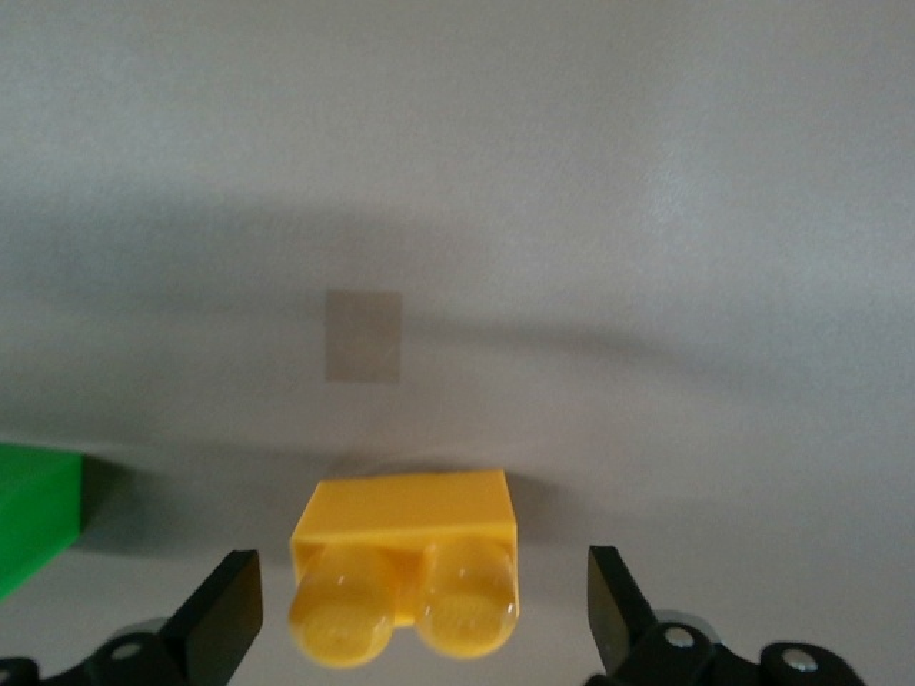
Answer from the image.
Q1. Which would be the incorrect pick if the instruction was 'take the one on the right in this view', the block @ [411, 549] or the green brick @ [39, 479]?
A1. The green brick.

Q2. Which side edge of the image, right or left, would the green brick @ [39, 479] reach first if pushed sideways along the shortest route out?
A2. Left.

